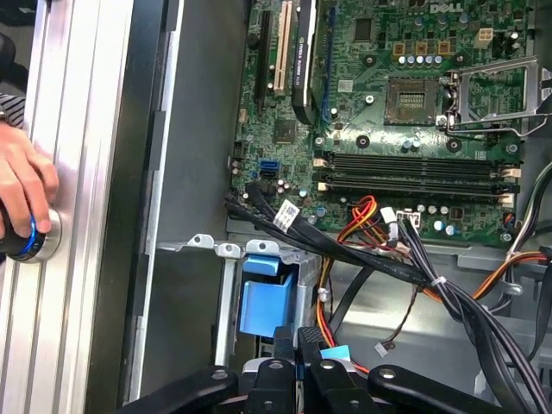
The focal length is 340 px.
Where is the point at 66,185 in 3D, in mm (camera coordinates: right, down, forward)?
(-243, -30, 399)

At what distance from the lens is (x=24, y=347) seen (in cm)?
39.8

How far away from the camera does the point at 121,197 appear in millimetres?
176

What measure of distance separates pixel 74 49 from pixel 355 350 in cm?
46.1

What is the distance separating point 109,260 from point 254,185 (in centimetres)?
12.9

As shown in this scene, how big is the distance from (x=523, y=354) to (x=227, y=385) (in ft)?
0.650

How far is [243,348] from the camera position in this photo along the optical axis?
17.8 cm

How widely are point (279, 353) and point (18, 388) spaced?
0.430 metres

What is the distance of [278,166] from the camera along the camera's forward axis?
31.5 centimetres

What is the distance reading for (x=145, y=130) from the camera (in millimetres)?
176

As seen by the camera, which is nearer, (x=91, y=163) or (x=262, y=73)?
(x=262, y=73)

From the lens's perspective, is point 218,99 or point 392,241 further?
point 218,99

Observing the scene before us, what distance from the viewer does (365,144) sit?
0.302 m

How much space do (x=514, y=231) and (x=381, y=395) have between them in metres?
0.228

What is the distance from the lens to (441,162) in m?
0.281

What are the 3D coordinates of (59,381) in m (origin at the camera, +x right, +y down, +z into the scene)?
(-0.243, 0.194, 0.384)

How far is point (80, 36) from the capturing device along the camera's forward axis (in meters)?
0.408

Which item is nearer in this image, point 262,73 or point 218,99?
point 218,99

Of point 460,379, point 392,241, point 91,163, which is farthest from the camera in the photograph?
point 91,163

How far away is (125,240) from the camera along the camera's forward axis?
0.174m

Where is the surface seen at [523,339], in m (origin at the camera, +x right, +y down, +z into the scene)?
(0.158, 0.081, 0.214)

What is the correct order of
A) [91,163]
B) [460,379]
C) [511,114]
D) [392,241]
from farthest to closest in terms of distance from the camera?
1. [91,163]
2. [460,379]
3. [511,114]
4. [392,241]

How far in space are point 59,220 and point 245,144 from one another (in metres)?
0.243
